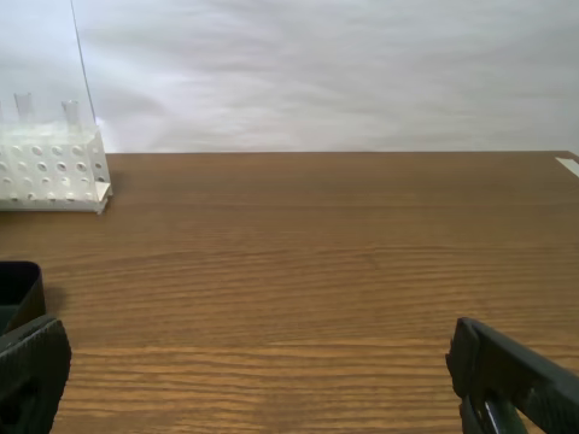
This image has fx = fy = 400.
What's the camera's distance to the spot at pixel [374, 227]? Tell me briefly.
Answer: Roughly 18.3 inches.
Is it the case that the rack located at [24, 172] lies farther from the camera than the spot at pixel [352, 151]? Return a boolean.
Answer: false
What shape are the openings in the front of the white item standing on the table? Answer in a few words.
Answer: Round.
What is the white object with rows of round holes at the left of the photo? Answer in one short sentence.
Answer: It looks like a white plastic rack.
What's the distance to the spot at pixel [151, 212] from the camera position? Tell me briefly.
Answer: The spot at pixel [151, 212] sits about 18.3 inches away.
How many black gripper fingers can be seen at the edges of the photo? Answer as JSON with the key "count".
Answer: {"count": 2}
